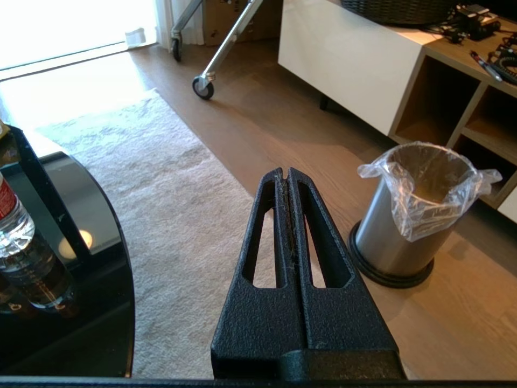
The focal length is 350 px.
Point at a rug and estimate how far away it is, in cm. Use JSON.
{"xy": [181, 202], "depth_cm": 108.0}
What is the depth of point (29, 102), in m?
1.437
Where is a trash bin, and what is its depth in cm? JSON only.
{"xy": [433, 184], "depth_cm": 84.6}
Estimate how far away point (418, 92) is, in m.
1.039
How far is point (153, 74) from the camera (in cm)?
162.6
